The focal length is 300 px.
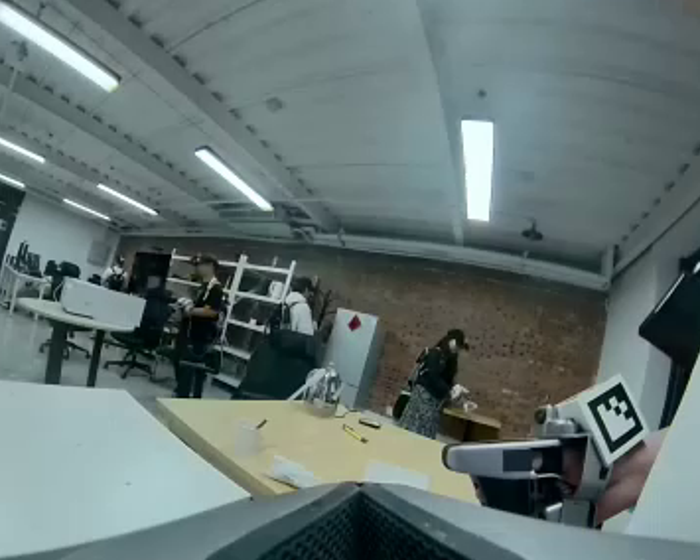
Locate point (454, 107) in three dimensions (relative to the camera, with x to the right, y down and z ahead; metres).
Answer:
(0.741, -1.277, 2.033)

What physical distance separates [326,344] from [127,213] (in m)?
4.817

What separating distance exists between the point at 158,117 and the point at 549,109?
3.655m

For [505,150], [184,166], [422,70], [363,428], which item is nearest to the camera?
[363,428]

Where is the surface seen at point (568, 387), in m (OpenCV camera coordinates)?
(2.528, 1.136, 2.804)

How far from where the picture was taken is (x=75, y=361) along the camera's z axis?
2.721m

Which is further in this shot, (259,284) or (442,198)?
(259,284)

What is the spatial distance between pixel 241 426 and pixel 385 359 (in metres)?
3.239

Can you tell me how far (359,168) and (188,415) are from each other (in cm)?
293.7

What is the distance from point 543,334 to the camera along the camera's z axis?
10.243 feet

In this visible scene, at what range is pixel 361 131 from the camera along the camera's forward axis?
260.4 cm

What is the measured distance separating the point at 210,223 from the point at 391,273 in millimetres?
3433

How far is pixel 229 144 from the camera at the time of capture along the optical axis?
317.0 cm

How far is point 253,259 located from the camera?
514.2 centimetres

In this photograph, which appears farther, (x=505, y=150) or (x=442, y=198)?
(x=442, y=198)

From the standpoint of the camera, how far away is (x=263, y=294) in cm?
437.8

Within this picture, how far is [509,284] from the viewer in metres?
3.473

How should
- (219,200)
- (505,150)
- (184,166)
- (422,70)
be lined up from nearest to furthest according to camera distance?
1. (422,70)
2. (505,150)
3. (184,166)
4. (219,200)

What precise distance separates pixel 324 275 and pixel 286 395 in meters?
2.960

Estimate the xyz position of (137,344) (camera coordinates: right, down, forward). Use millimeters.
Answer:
(-2603, 687, 3128)

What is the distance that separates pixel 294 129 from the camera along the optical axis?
278.6cm

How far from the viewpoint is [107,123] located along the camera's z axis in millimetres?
3046
